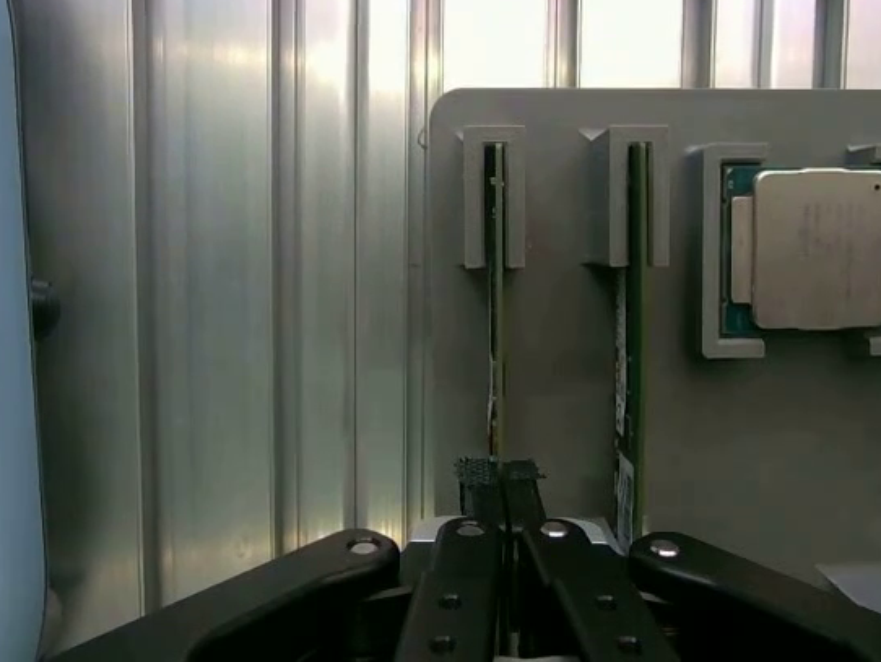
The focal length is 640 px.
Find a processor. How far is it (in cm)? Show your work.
Position in the image: (818, 248)
Endpoints: (818, 169), (818, 329)
Size in pixels = 329 − 169 = 160 px
Real size ≈ 4.3 cm
Distance from the camera = focal length × real size / size in pixels = 640 × 4.3 / 160 = 17.2 cm
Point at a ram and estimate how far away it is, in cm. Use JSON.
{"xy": [496, 304], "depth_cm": 16.7}
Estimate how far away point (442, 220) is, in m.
0.184
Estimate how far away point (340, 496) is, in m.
0.193
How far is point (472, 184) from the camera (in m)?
0.159
